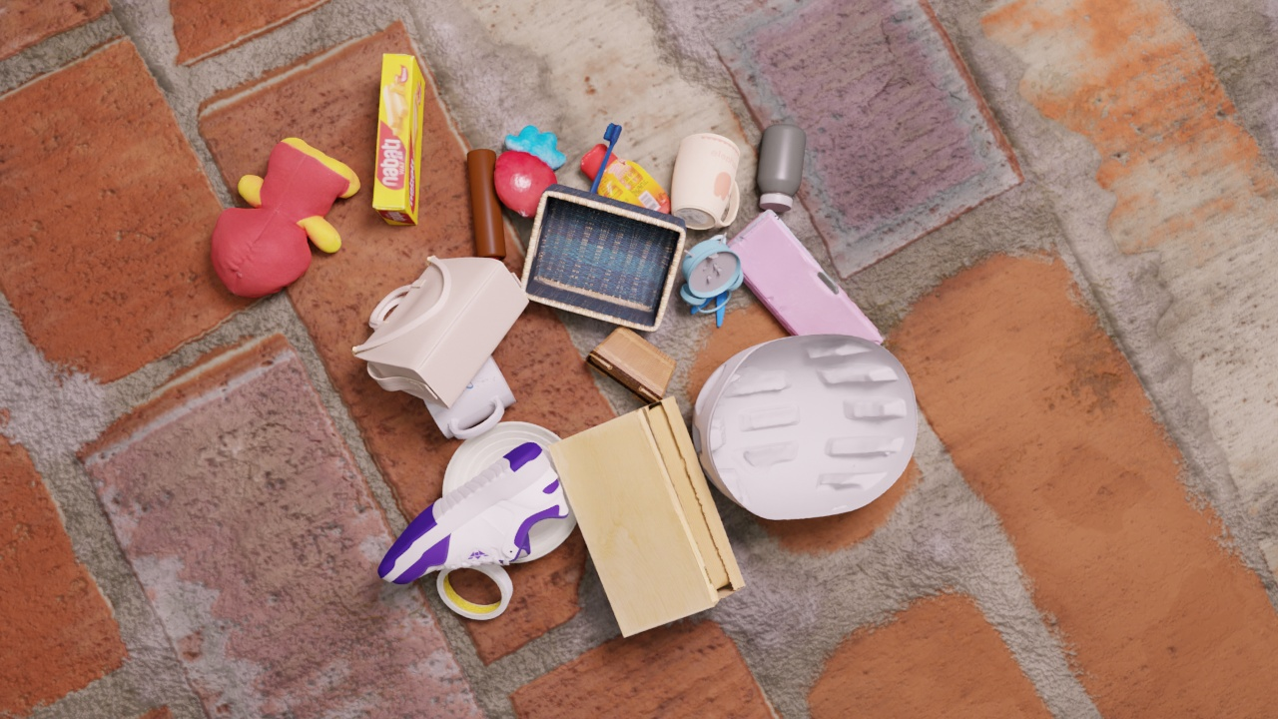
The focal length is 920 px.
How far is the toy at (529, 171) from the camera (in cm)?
121.0
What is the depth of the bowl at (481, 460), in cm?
116.9
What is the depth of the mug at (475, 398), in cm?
115.3
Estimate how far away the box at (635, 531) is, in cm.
112.2
